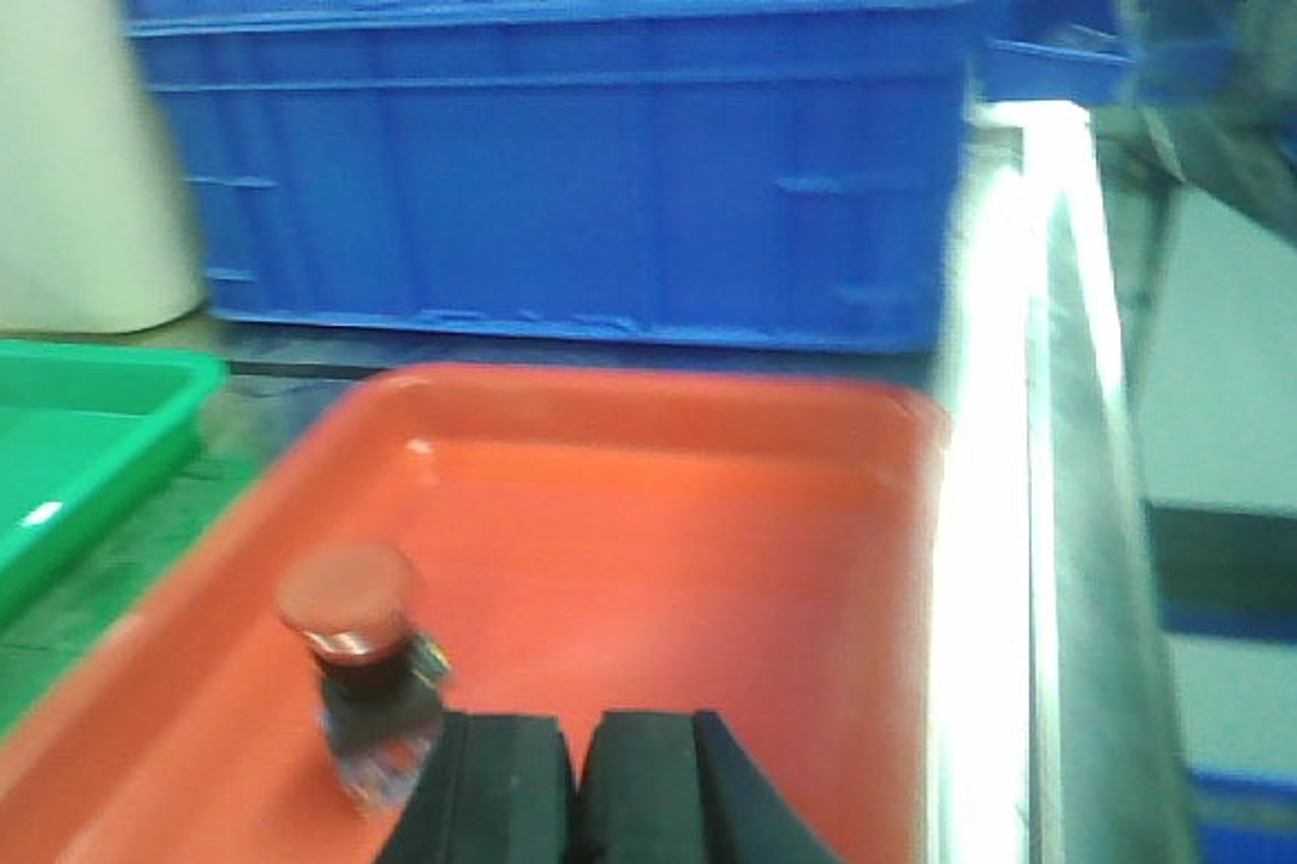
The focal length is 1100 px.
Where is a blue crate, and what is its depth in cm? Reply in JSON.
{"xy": [728, 173], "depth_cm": 50.6}
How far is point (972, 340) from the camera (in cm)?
53.5
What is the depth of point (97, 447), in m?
0.537
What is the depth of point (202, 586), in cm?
38.9
